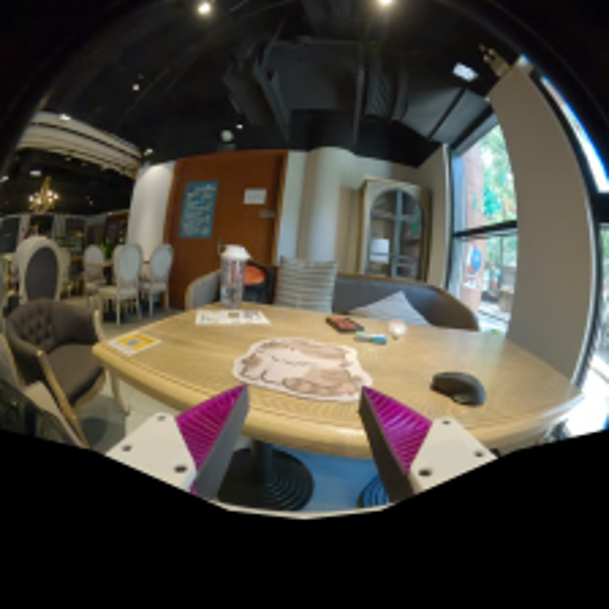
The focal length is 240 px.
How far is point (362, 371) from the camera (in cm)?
44.2
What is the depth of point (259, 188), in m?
2.970
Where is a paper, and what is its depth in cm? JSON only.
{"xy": [126, 343], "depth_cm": 41.0}
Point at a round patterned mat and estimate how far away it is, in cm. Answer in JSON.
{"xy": [300, 368], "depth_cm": 43.2}
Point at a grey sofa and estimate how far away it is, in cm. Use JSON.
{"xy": [381, 292], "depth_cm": 172.7}
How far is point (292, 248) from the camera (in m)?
3.068
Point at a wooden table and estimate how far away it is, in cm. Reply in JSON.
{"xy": [164, 357], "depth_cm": 39.4}
